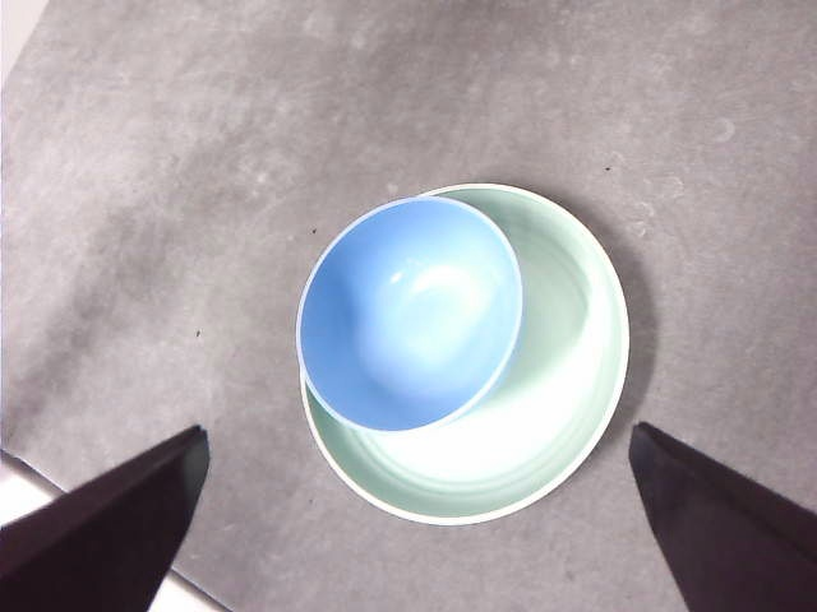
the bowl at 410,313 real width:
12.6 cm
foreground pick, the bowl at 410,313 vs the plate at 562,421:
The plate
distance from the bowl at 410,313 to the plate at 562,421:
11.8 cm
